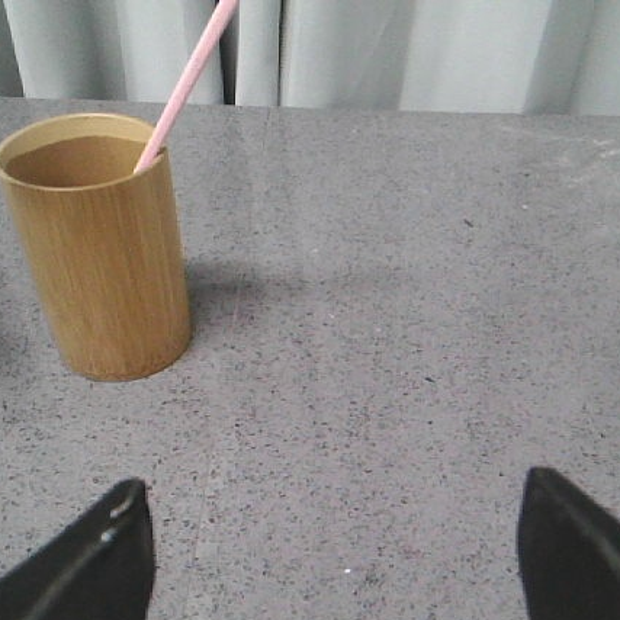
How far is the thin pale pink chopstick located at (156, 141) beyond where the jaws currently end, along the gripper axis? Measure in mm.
264mm
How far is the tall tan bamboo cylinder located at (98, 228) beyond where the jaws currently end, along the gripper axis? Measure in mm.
237mm
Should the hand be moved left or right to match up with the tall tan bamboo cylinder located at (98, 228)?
left
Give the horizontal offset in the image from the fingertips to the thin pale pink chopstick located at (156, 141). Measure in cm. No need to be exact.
9cm left
